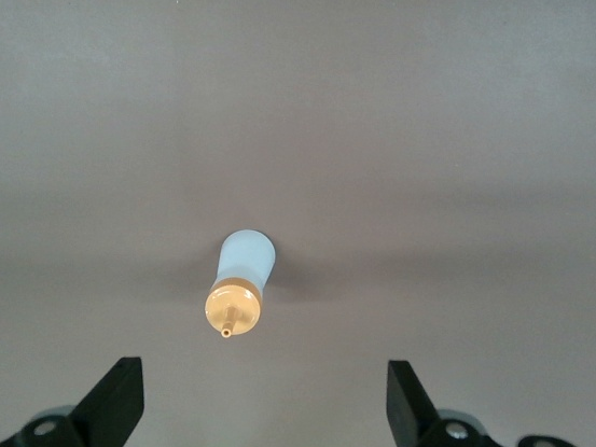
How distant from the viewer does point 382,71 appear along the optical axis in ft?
1.604

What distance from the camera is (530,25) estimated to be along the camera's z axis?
0.477 m

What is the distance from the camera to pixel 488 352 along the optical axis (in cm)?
59.4

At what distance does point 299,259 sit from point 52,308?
34.6 cm

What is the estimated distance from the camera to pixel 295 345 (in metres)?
0.587

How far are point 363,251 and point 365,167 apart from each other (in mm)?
111

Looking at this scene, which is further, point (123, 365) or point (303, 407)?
point (303, 407)

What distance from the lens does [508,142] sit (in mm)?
513

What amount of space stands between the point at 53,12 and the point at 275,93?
269 millimetres

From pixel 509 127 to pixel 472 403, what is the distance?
15.72 inches

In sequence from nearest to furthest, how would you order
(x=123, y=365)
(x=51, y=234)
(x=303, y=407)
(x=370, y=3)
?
1. (x=123, y=365)
2. (x=370, y=3)
3. (x=51, y=234)
4. (x=303, y=407)

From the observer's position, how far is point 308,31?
1.563 ft

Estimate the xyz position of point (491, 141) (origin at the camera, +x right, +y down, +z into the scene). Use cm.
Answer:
(24.0, -10.1, 51.3)

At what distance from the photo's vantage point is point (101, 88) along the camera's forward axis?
0.491 meters

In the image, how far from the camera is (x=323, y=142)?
511mm

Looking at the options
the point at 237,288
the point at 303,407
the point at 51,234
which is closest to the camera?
the point at 237,288

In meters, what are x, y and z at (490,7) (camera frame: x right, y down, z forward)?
(0.221, -0.248, 0.471)

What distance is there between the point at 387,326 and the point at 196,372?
0.913 feet

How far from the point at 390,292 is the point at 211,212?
10.27 inches

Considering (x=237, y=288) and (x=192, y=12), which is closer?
(x=237, y=288)

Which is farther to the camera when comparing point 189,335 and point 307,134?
point 189,335

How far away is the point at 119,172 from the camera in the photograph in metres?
0.518

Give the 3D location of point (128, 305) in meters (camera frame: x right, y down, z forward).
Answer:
(-0.231, 0.112, 0.567)
